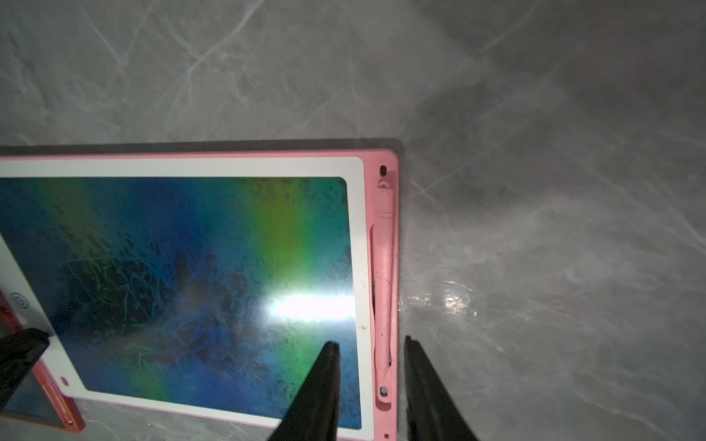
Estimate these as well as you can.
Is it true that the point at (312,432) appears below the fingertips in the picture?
yes
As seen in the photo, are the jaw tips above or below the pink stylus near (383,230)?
below
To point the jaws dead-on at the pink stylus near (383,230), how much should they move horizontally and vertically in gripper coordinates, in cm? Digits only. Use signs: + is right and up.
(1.3, 2.7)
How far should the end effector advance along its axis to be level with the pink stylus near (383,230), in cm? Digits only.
4.7
